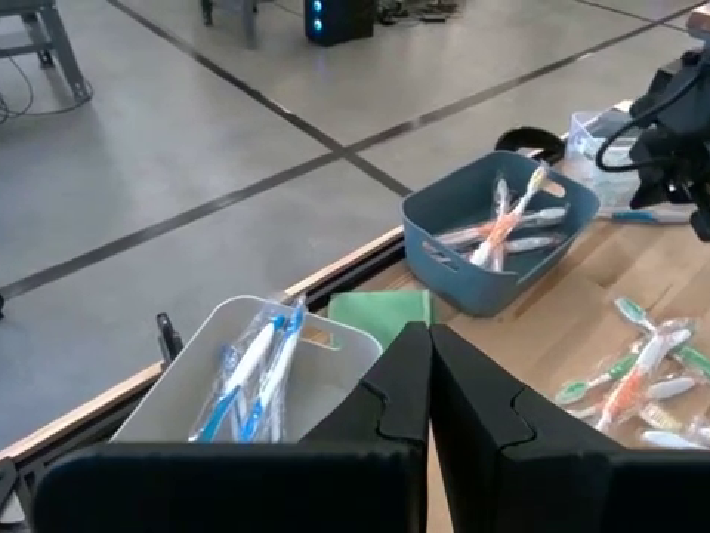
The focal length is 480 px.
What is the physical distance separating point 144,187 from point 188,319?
32.80 inches

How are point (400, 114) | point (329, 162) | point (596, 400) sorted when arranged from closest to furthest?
point (596, 400)
point (329, 162)
point (400, 114)

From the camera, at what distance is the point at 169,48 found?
3284 millimetres

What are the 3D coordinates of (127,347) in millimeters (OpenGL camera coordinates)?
(-683, -244, -1481)

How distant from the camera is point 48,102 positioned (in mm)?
2651

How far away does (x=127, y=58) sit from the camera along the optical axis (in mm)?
3132

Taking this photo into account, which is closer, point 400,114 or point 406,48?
point 400,114

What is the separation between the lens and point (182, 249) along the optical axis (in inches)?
71.65

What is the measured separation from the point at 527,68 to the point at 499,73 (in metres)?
0.232

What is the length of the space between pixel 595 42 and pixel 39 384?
4.198 metres

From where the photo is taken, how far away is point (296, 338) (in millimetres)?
364

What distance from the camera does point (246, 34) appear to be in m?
3.392

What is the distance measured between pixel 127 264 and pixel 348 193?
914mm

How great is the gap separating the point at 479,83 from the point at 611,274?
9.128ft

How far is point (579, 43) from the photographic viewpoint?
365.2 cm

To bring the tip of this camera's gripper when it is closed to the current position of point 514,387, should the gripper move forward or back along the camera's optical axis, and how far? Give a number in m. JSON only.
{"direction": "back", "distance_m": 0.036}

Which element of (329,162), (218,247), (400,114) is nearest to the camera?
(218,247)

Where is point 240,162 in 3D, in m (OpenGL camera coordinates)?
(-0.534, 0.489, -2.289)

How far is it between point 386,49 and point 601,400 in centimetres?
339.9

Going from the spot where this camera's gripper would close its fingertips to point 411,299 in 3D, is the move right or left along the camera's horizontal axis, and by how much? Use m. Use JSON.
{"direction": "right", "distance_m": 0.040}

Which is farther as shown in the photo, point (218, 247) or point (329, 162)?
point (329, 162)

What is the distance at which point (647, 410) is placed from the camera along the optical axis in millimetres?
396

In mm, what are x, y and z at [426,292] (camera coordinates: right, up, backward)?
(72, -26, -476)

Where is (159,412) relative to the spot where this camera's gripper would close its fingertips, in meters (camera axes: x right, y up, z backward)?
(-0.148, -0.078, -0.219)

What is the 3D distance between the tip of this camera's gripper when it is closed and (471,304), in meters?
0.374

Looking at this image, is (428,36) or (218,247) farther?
(428,36)

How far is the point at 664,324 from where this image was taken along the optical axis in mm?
473
